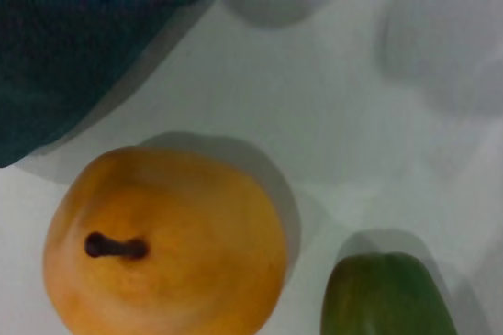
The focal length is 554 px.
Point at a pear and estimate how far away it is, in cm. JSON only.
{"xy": [165, 258], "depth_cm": 14.5}
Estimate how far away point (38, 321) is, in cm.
23.0
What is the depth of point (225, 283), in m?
0.16
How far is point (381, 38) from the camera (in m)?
0.21
